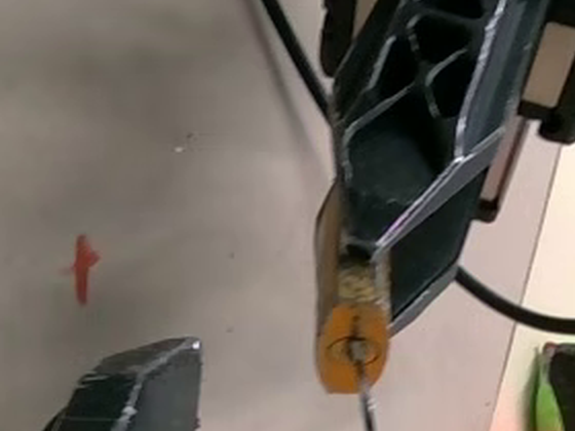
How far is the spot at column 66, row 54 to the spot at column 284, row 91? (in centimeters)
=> Measured in 3D, the distance from the spot at column 66, row 54 to the spot at column 284, row 91 is 9.5 centimeters.
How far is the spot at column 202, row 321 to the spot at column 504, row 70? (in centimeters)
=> Measured in 3D, the distance from the spot at column 202, row 321 to the spot at column 504, row 70 is 12.0 centimeters.
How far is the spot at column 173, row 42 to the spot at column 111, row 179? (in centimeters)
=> Measured in 3D, the distance from the spot at column 173, row 42 to the spot at column 111, row 179 is 5.1 centimeters.
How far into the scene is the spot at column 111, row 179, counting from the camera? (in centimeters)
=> Along the camera's viewing axis, the spot at column 111, row 179 is 20.6 centimeters out.
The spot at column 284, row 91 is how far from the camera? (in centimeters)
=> The distance between the lens and the spot at column 284, row 91 is 28.1 centimeters.
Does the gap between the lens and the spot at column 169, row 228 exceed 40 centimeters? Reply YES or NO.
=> NO
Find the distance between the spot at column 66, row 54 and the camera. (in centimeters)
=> The spot at column 66, row 54 sits 20.1 centimeters from the camera.
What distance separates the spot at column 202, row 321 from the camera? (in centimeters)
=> Looking through the camera, the spot at column 202, row 321 is about 22.3 centimeters away.
